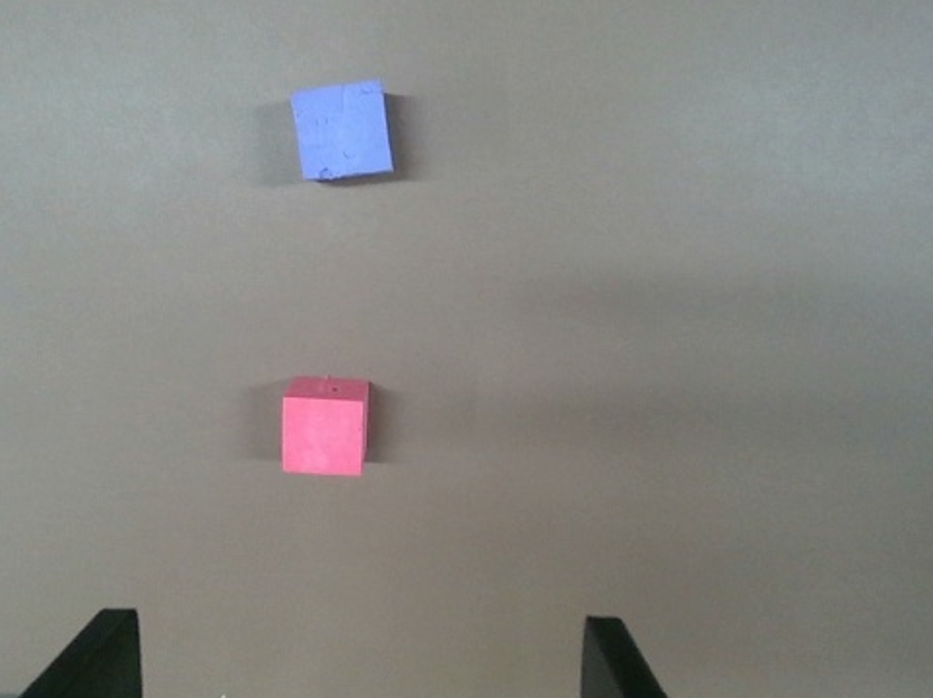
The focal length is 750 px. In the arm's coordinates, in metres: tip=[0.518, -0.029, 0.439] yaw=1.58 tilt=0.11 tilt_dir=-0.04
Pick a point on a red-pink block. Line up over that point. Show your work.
Red-pink block: pixel (322, 410)
Where the gripper would land: (399, 343)
Gap right in the picture ≈ -0.056 m
Gap up in the picture ≈ -0.040 m
Picture right, in the arm's axes = (cos(yaw), sin(yaw)) = (cos(1.58), sin(1.58)) = (-0.009, 1.000)
Picture up, in the arm's axes = (-sin(yaw), cos(yaw)) = (-1.000, -0.009)
Move = gap right * picture right + gap up * picture up = -0.056 * (-0.009, 1.000) + (-0.040) * (-1.000, -0.009) = (0.041, -0.056) m
New position = tip + move = (0.518, -0.029) + (0.041, -0.056) = (0.559, -0.085) m
Distance to move = sqrt(0.041^2 + (-0.056)^2) = 0.069 m
Lined up already (within 0.02 m)? 0.069 >= 0.02, so no
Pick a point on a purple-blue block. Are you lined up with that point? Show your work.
Purple-blue block: pixel (340, 119)
Where the gripper would land: (399, 343)
Gap right in the picture ≈ -0.035 m
Gap up in the picture ≈ 0.163 m
Picture right, in the arm's axes = (cos(yaw), sin(yaw)) = (cos(1.58), sin(1.58)) = (-0.009, 1.000)
Picture up, in the arm's axes = (-sin(yaw), cos(yaw)) = (-1.000, -0.009)
Move = gap right * picture right + gap up * picture up = -0.035 * (-0.009, 1.000) + 0.163 * (-1.000, -0.009) = (-0.163, -0.036) m
New position = tip + move = (0.518, -0.029) + (-0.163, -0.036) = (0.355, -0.065) m
Distance to move = sqrt((-0.163)^2 + (-0.036)^2) = 0.167 m
Lined up (within 0.02 m)? 0.167 >= 0.02, so no
